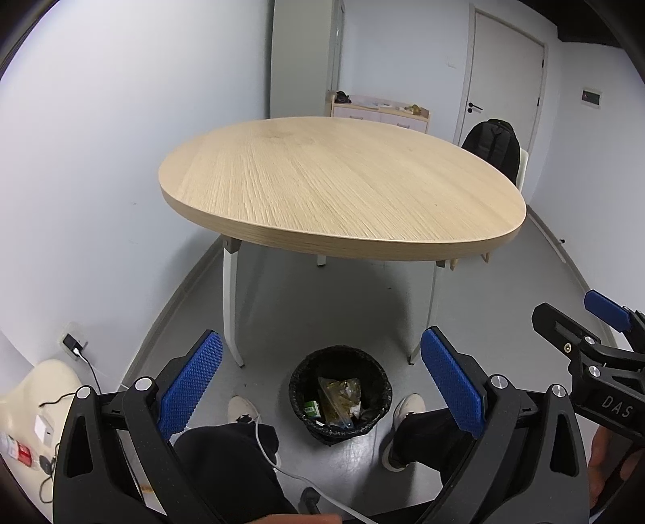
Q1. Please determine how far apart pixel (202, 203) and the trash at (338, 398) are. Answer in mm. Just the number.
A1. 645

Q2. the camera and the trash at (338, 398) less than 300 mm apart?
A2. no

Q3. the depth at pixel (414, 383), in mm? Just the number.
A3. 809

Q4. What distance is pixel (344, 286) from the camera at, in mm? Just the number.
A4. 1181

